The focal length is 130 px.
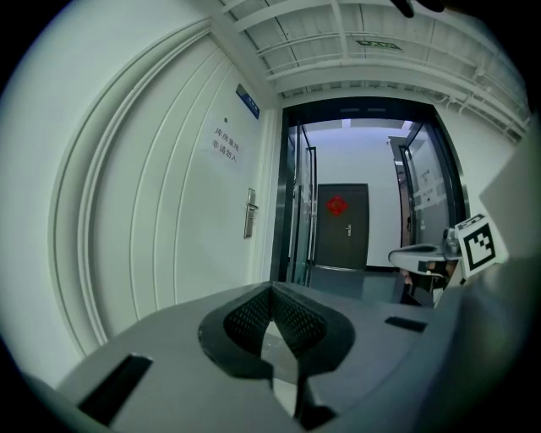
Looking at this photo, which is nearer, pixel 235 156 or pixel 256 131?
pixel 235 156

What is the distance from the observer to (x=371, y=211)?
289.2 centimetres

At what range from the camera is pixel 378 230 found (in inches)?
108.90

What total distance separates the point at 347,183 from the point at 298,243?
3.006 meters

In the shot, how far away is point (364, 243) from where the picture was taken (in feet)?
9.421

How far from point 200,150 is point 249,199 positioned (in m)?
0.431

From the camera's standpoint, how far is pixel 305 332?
0.205 ft

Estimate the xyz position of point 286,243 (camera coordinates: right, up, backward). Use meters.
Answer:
(0.163, -0.244, -1.152)

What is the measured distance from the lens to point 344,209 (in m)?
3.181

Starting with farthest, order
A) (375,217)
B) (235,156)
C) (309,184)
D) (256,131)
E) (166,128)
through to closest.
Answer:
(375,217), (309,184), (256,131), (235,156), (166,128)

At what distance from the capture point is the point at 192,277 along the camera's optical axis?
0.480m

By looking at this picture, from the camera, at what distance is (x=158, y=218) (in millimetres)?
367

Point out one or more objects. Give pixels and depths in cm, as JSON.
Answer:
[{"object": "lock", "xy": [250, 212], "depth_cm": 85.8}]

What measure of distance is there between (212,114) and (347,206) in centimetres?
358.2

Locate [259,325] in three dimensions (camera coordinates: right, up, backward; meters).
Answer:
(-0.008, -0.086, -0.083)

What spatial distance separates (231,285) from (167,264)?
0.415 meters

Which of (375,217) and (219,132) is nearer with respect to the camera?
(219,132)

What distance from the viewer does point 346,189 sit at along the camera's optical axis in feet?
10.567
